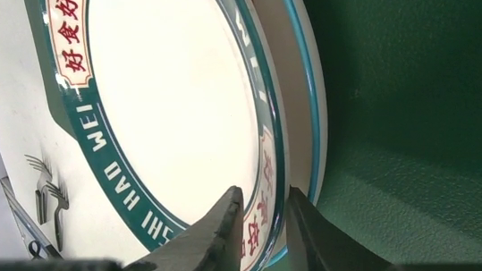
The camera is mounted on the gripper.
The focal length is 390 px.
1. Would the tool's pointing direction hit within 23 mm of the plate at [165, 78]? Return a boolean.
false
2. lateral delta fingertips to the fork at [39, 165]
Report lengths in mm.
left: 291
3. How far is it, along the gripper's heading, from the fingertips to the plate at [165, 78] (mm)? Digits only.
78
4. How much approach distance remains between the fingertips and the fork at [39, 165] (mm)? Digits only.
215
